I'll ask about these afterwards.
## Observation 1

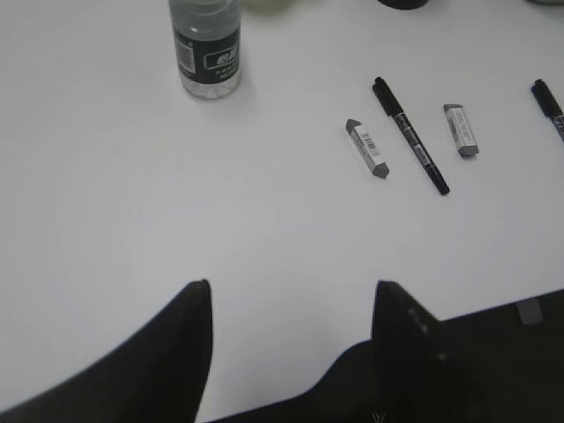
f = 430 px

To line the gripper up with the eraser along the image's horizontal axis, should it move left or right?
Right
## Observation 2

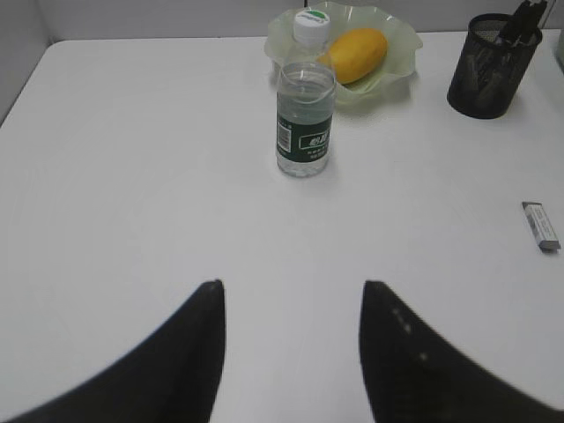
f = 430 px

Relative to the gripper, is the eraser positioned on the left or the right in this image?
Right
